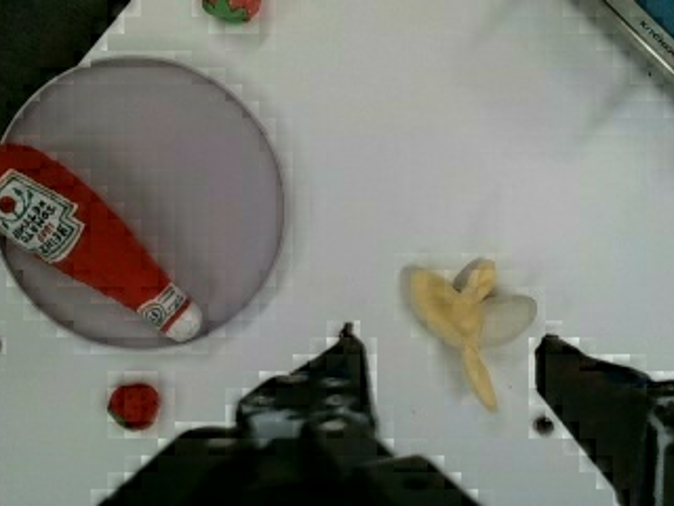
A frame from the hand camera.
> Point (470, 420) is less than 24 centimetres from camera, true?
No
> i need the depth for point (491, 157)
~58.1 centimetres
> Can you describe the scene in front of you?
I'm looking down at a white surface with a round greyish plate on the left, and a red ketchup bottle lies across it. Small red objects that look like strawberries sit above and below the plate, and a pale yellow object with several lobes is on the right. My black gripper fingers show along the bottom, and part of a metallic-edged object is in the top right corner.
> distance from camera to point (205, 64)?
~57.0 centimetres
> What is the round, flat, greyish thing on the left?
It's a plate.
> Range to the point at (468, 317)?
~56.6 centimetres
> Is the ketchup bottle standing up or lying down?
It's lying on its side.
